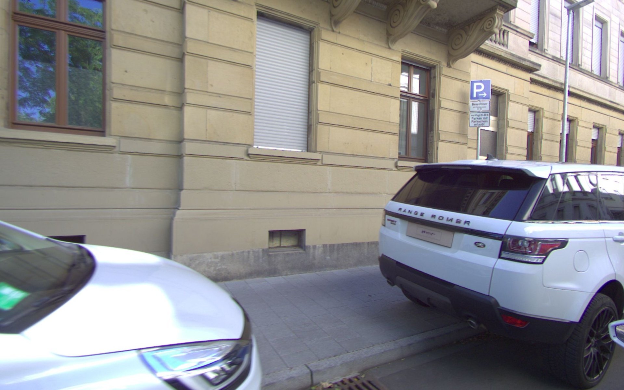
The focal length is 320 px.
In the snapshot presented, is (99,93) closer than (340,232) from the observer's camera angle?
Yes

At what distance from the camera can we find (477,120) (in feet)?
22.9

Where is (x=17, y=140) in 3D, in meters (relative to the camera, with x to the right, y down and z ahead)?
(-3.56, -0.66, 3.83)

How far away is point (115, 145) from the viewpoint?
432cm

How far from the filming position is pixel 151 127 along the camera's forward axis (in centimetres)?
452

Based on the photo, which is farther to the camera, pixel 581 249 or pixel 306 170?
pixel 306 170

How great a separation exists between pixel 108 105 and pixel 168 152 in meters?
0.92

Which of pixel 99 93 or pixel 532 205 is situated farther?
pixel 99 93

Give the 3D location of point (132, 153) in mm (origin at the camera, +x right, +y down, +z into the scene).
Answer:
(-2527, -586, 4433)

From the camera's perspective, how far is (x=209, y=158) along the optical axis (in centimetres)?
466

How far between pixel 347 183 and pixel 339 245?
110 centimetres

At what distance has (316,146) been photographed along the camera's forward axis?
216 inches

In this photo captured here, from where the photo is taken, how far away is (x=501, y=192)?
8.21ft

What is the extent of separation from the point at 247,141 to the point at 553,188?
151 inches

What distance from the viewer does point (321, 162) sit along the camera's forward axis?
5.56 m

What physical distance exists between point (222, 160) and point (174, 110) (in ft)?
3.18

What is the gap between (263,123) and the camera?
525 cm

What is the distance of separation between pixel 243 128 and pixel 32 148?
2591mm

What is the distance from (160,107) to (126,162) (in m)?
0.88

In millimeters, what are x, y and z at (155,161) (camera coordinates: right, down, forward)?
(-2263, -497, 4569)

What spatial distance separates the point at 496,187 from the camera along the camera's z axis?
8.98ft
